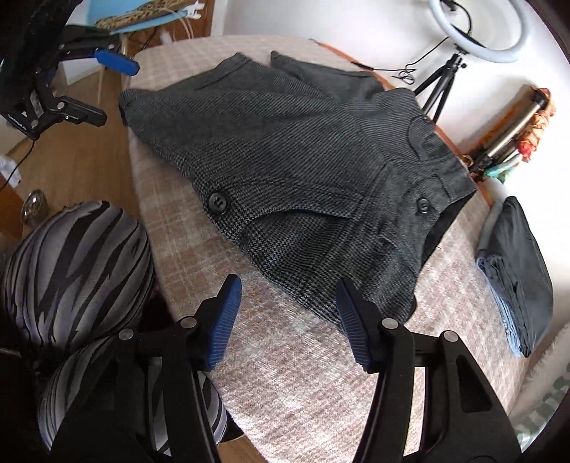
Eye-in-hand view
I want to know how far the point at (176, 263) is from the camera.
A: 14.5 centimetres B: 22.0 centimetres
A
Of the point at (361, 173) and the point at (170, 312), which is a longer way from the camera?
A: the point at (361, 173) B: the point at (170, 312)
A
Any idea how far the point at (347, 162) is from the point at (225, 395)?
A: 19.6 centimetres B: 31.1 centimetres
A
From this vantage point, how far off is the point at (198, 294)?
A: 13.9 centimetres B: 6.6 centimetres
A
what depth is the point at (347, 162) at
A: 16.9 centimetres B: 33.4 centimetres
A
Please tell me the depth of the point at (225, 395) as seen from the camera.
A: 10.7 centimetres B: 3.2 centimetres C: 1.7 centimetres D: 5.8 centimetres
A
Distance of the point at (361, 224) from the lens?
A: 22.3 centimetres B: 13.9 centimetres
B
